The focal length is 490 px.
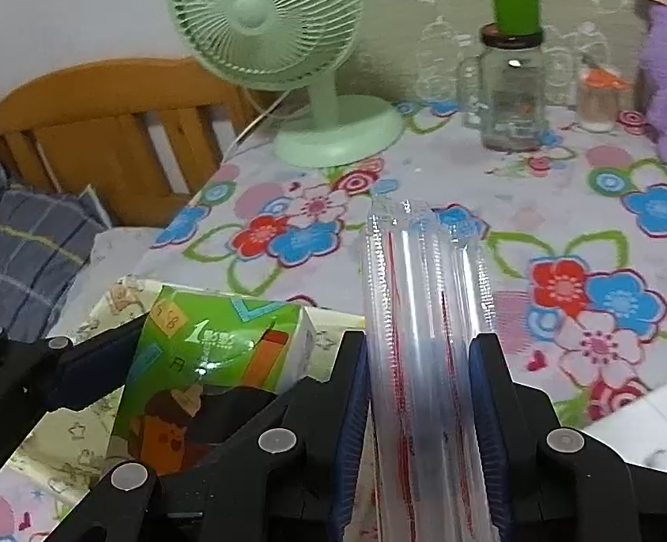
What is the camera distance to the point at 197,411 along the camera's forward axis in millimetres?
131

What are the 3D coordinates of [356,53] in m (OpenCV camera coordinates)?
(0.026, -0.309, 0.647)

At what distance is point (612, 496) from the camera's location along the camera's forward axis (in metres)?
0.059

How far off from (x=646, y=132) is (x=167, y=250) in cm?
59.0

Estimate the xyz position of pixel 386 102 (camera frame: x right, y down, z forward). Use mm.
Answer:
(67, -228, 629)

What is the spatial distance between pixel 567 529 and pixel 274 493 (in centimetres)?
4.7

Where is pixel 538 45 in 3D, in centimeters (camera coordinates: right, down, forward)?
(20.6, -23.3, 43.1)

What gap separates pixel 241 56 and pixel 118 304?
28.1 cm

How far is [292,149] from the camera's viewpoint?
0.597 metres

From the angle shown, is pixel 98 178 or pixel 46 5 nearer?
pixel 46 5

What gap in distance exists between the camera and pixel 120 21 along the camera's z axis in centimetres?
72.8

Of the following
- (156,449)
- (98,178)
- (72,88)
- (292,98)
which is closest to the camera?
(156,449)

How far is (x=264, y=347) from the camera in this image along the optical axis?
139 millimetres

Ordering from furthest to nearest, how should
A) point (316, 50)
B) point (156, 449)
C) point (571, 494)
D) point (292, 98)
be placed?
point (292, 98) → point (316, 50) → point (156, 449) → point (571, 494)

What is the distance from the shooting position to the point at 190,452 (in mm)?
125

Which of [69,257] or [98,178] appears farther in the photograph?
[98,178]

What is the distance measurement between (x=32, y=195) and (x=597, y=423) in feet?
3.839

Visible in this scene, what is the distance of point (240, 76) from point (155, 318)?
1.351ft

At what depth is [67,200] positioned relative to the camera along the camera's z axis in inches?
38.21

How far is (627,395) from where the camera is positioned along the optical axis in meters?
0.279

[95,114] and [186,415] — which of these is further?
[95,114]

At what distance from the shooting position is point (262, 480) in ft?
0.241

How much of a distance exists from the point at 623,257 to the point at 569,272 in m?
0.055
